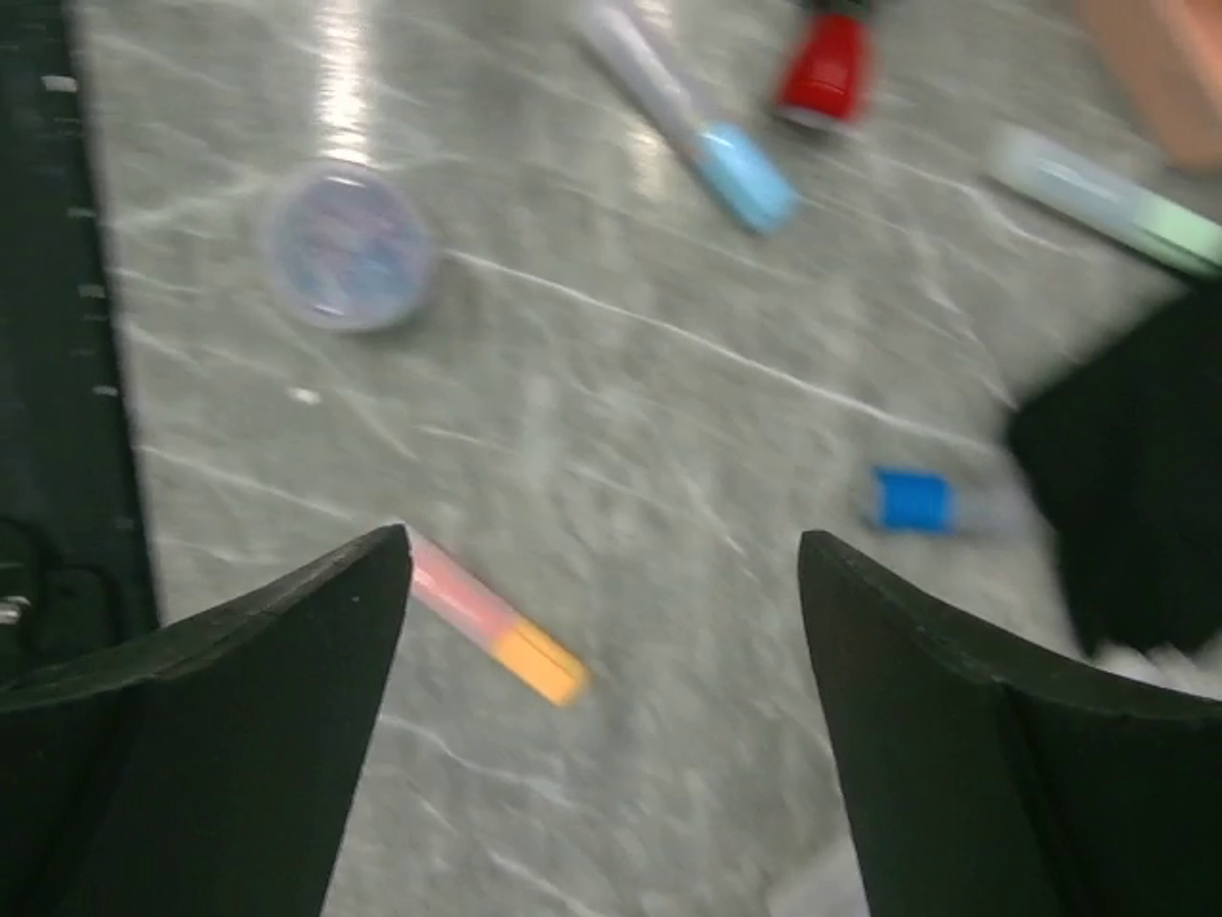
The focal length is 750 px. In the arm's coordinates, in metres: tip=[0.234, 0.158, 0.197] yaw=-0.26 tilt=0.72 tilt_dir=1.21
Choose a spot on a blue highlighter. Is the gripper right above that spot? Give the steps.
Blue highlighter: at (617, 37)
Going straight down, the gripper lands at: (581, 426)
Error right in the image ≈ 0.016 m
Error up in the image ≈ 0.158 m
Image right, in the arm's axes = (cos(yaw), sin(yaw)) = (cos(-0.26), sin(-0.26)) = (0.966, -0.257)
Image up, in the arm's axes = (-sin(yaw), cos(yaw)) = (0.257, 0.966)
Move = error right · image right + error up · image up = 0.016 · (0.966, -0.257) + 0.158 · (0.257, 0.966) = (0.056, 0.149) m
Target = tip + move = (0.234, 0.158) + (0.056, 0.149) = (0.290, 0.307) m
Distance to move = √(0.056² + 0.149²) = 0.159 m
Lined up (within 0.02 m)? 0.159 ≥ 0.02, so no
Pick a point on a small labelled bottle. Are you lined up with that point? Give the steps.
Small labelled bottle: at (905, 501)
Going straight down, the gripper lands at: (581, 426)
Error right in the image ≈ 0.142 m
Error up in the image ≈ -0.034 m
Image right, in the arm's axes = (cos(yaw), sin(yaw)) = (cos(-0.26), sin(-0.26)) = (0.966, -0.257)
Image up, in the arm's axes = (-sin(yaw), cos(yaw)) = (0.257, 0.966)
Move = error right · image right + error up · image up = 0.142 · (0.966, -0.257) + (-0.034) · (0.257, 0.966) = (0.128, -0.069) m
Target = tip + move = (0.234, 0.158) + (0.128, -0.069) = (0.362, 0.089) m
Distance to move = √(0.128² + (-0.069)²) = 0.145 m
Lined up (within 0.02 m)? 0.145 ≥ 0.02, so no
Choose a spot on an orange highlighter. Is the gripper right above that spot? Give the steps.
Orange highlighter: at (461, 600)
Going straight down, the gripper lands at: (581, 426)
Error right in the image ≈ -0.055 m
Error up in the image ≈ -0.076 m
Image right, in the arm's axes = (cos(yaw), sin(yaw)) = (cos(-0.26), sin(-0.26)) = (0.966, -0.257)
Image up, in the arm's axes = (-sin(yaw), cos(yaw)) = (0.257, 0.966)
Move = error right · image right + error up · image up = -0.055 · (0.966, -0.257) + (-0.076) · (0.257, 0.966) = (-0.073, -0.059) m
Target = tip + move = (0.234, 0.158) + (-0.073, -0.059) = (0.161, 0.099) m
Distance to move = √((-0.073)² + (-0.059)²) = 0.094 m
Lined up (within 0.02 m)? 0.094 ≥ 0.02, so no
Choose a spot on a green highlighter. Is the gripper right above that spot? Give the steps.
Green highlighter: at (1028, 163)
Going straight down, the gripper lands at: (581, 426)
Error right in the image ≈ 0.195 m
Error up in the image ≈ 0.114 m
Image right, in the arm's axes = (cos(yaw), sin(yaw)) = (cos(-0.26), sin(-0.26)) = (0.966, -0.257)
Image up, in the arm's axes = (-sin(yaw), cos(yaw)) = (0.257, 0.966)
Move = error right · image right + error up · image up = 0.195 · (0.966, -0.257) + 0.114 · (0.257, 0.966) = (0.218, 0.060) m
Target = tip + move = (0.234, 0.158) + (0.218, 0.060) = (0.452, 0.218) m
Distance to move = √(0.218² + 0.060²) = 0.226 m
Lined up (within 0.02 m)? 0.226 ≥ 0.02, so no
